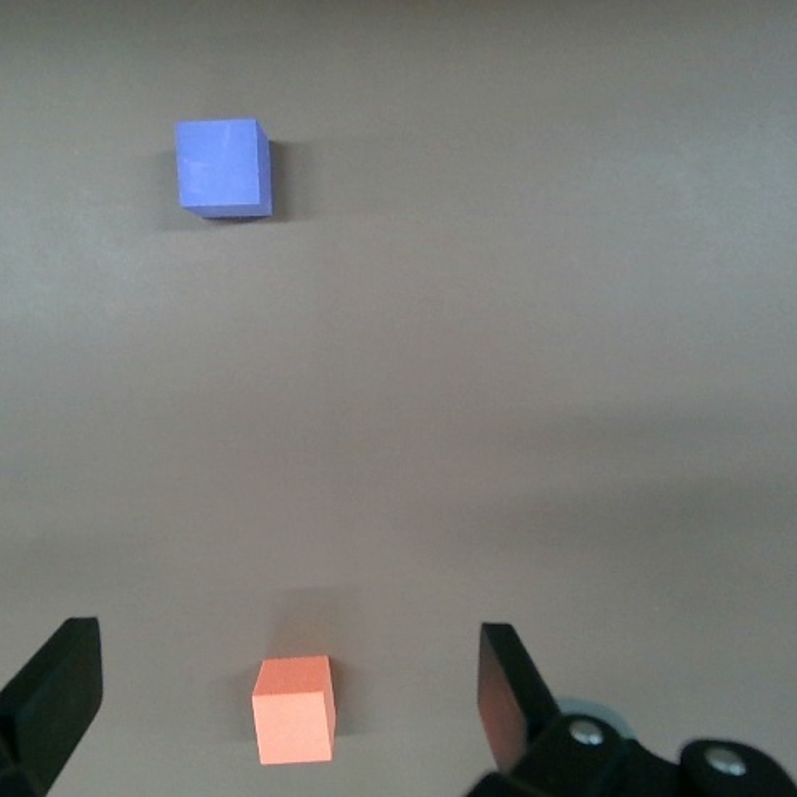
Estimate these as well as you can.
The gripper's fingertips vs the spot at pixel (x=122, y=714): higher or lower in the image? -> In the image, the gripper's fingertips appear higher than the spot at pixel (x=122, y=714).
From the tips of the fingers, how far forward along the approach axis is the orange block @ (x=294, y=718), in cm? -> 33.6 centimeters forward.
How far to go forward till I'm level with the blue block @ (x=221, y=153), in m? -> 0.324 meters along the approach axis.
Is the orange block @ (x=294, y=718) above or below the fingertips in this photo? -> The orange block @ (x=294, y=718) appears below the fingertips in the photo.
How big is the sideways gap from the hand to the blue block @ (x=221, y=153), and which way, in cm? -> Close to 7.0 centimeters left.
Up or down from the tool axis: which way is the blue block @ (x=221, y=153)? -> Move up.
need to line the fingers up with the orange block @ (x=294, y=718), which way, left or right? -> That's left.
